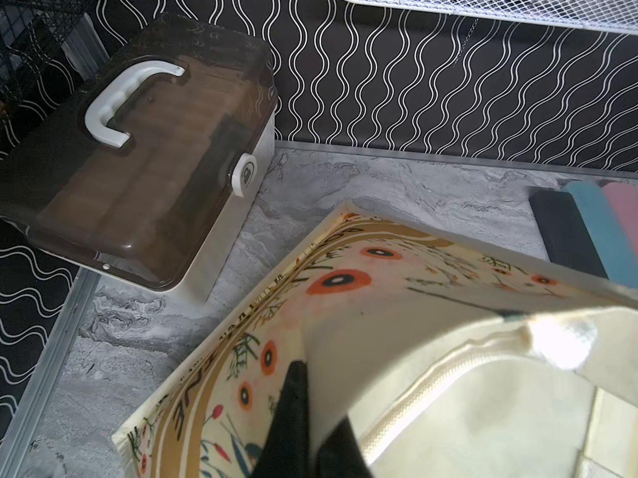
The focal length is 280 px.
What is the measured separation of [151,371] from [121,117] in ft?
1.00

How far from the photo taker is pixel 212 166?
1.036 feet

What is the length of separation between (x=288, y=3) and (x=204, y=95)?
0.19 m

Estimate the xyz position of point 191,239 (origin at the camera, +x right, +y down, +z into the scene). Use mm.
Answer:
(-142, 0, 314)

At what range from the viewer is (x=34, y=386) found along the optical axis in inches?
15.32

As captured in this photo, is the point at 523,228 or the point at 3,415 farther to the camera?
the point at 523,228

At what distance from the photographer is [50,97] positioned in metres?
0.39

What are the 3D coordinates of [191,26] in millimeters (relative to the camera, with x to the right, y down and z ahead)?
(-180, -281, 379)

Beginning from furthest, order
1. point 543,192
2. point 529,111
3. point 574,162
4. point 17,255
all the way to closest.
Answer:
point 574,162 → point 543,192 → point 529,111 → point 17,255

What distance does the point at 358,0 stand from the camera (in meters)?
0.26

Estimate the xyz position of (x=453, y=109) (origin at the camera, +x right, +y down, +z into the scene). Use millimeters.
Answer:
(252, -229, 525)

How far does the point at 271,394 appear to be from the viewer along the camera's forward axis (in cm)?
11.9

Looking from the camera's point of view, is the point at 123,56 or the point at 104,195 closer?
the point at 104,195

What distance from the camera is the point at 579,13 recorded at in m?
0.27

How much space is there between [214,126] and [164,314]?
0.887 feet

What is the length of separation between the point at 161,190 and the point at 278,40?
1.015 feet

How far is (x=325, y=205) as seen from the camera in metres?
0.52

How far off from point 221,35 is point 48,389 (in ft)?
1.64

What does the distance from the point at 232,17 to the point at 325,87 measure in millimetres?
177

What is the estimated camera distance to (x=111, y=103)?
30.0 centimetres

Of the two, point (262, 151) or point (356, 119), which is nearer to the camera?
point (262, 151)

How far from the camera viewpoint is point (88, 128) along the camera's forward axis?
0.924ft

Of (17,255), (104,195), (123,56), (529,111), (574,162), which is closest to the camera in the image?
(104,195)
